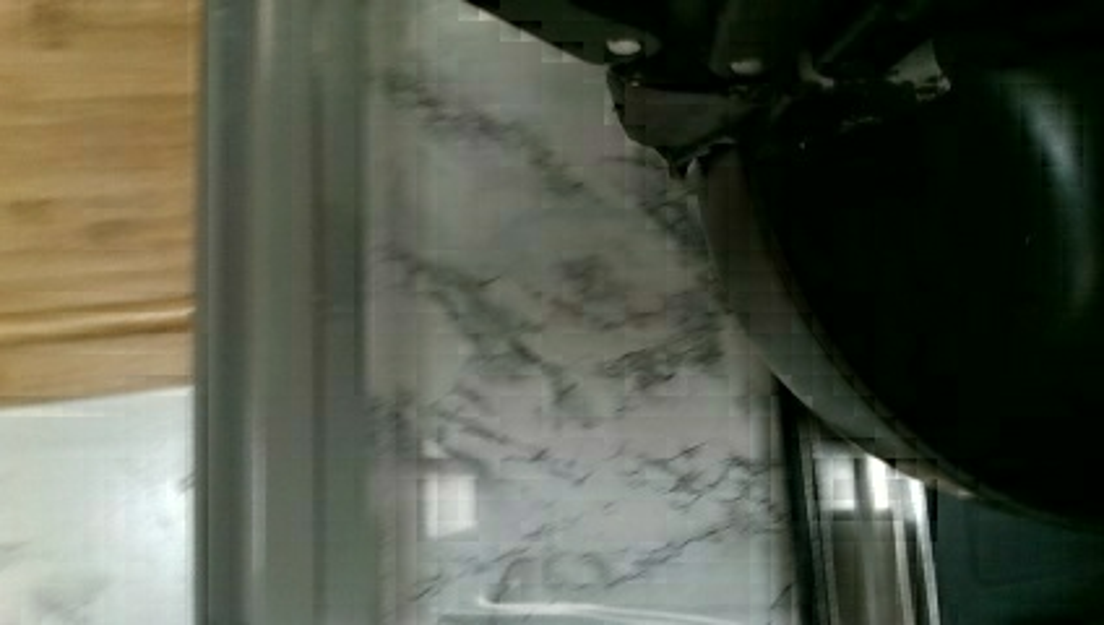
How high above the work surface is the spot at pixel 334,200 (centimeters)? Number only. 7.4
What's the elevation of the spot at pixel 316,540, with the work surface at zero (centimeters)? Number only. 7.8
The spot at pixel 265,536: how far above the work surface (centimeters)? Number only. 8.0
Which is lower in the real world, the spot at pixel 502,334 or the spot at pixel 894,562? spot at pixel 502,334
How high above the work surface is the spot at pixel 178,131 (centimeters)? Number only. 1.8
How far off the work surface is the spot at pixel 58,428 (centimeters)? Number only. 0.0
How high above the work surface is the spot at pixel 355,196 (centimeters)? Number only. 7.0
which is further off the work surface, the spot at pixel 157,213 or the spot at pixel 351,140 spot at pixel 351,140
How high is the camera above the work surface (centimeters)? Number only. 26.1
